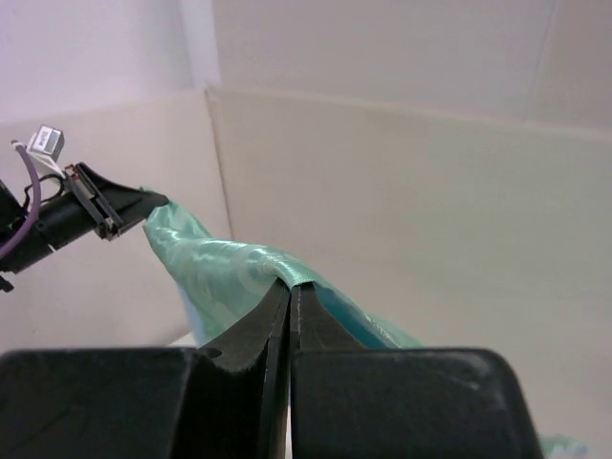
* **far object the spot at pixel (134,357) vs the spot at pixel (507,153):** The spot at pixel (507,153).
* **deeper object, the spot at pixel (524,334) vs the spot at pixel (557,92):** The spot at pixel (524,334).
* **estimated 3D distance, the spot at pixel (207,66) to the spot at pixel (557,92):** 664 mm.
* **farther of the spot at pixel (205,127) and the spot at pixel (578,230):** The spot at pixel (205,127).
